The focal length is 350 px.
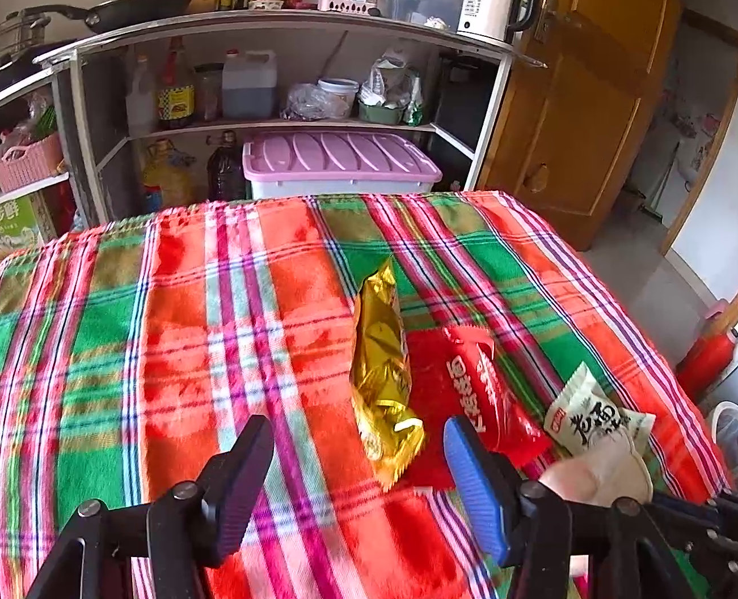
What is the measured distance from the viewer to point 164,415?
5.56 inches

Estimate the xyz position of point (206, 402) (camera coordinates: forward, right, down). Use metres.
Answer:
(0.152, -0.079, 0.049)

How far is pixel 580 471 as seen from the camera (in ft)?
0.39

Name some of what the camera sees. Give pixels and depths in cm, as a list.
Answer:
- red packet [485, 393]: 17.0 cm
- gold packet [383, 365]: 15.8 cm

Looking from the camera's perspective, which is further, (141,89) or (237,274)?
(141,89)

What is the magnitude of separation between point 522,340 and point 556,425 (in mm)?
66

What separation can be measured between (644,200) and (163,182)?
3.64 meters

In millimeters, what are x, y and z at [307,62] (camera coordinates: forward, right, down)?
(945, -194, -789)

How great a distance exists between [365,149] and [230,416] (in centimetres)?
97.0

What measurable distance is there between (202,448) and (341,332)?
9.8cm

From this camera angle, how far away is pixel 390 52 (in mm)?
787

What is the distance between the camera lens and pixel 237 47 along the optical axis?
80.4 centimetres

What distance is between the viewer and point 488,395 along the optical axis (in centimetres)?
16.8

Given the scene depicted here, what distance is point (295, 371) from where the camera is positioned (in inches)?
6.84

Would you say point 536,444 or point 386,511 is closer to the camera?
point 386,511

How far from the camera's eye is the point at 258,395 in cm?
15.9

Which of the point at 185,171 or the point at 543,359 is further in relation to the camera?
the point at 185,171

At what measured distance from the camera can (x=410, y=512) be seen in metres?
0.13
